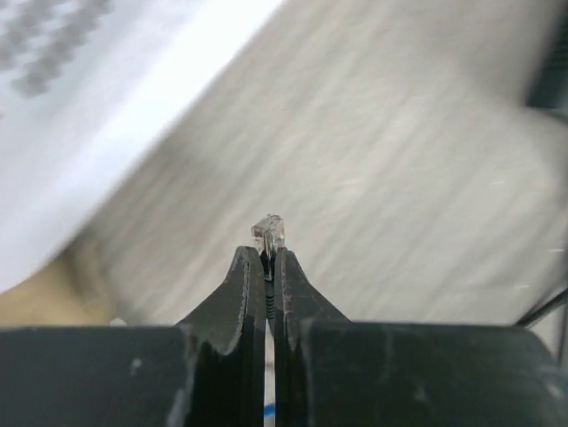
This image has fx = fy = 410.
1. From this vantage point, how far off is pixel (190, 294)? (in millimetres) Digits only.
237
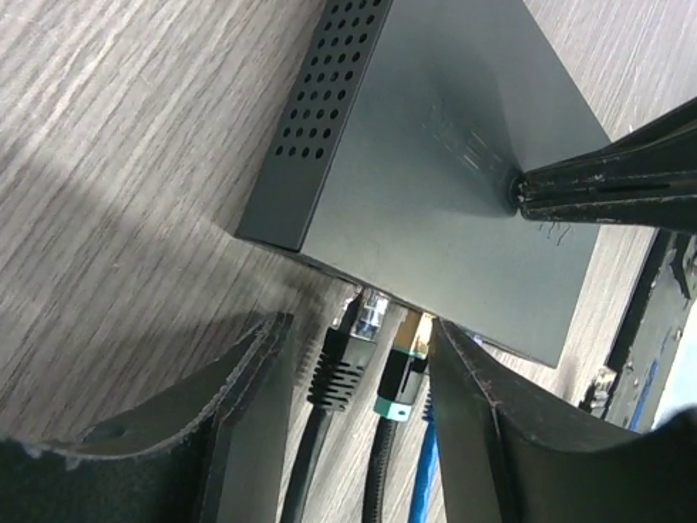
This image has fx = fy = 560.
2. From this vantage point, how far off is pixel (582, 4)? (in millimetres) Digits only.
248
